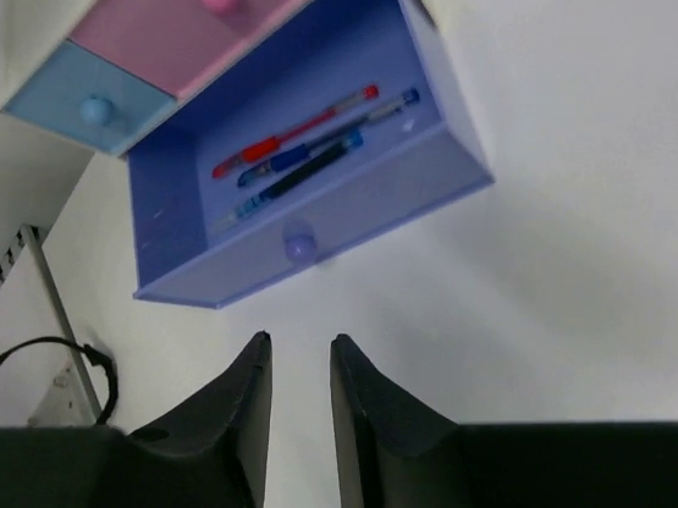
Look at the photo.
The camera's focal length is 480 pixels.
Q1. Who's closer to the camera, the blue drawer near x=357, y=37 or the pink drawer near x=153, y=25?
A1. The pink drawer.

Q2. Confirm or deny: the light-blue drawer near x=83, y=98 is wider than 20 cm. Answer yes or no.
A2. No.

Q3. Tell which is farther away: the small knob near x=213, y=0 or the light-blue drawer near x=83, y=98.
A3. The light-blue drawer.

